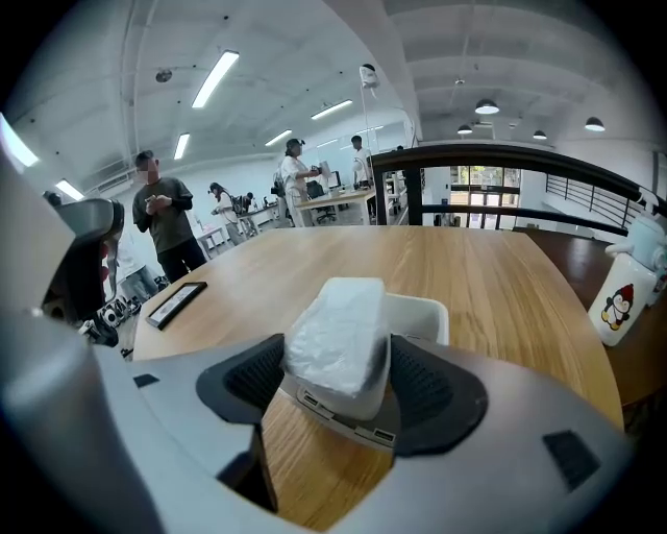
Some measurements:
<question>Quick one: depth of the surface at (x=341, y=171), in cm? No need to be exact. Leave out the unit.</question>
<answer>447</answer>
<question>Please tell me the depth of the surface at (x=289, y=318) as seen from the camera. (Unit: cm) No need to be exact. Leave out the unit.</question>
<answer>25</answer>
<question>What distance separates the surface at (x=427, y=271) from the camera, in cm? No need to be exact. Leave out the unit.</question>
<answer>28</answer>
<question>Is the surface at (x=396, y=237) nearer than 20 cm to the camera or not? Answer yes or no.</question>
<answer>No.</answer>
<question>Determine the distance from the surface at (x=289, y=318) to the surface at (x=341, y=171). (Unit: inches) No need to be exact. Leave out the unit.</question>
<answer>202</answer>
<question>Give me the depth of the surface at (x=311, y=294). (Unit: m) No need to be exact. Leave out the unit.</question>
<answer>0.30</answer>
